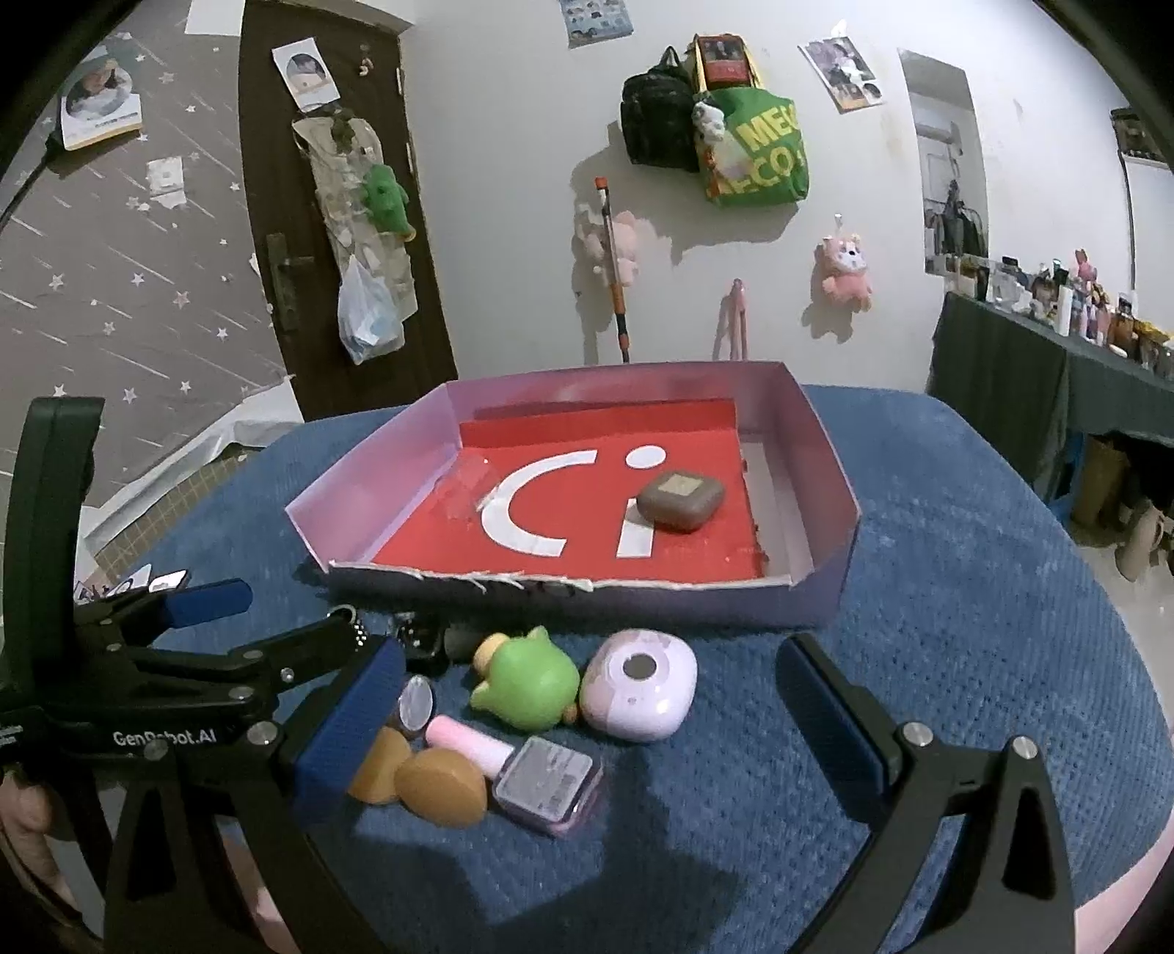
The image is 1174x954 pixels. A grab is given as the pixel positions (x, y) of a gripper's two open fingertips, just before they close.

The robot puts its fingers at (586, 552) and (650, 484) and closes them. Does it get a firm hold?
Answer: No

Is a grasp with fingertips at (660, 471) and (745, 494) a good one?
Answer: No

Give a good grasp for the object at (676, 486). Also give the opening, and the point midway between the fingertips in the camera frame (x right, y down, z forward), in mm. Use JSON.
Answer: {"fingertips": [[628, 500], [722, 536]], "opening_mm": 74, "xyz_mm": [54, 4, 285]}

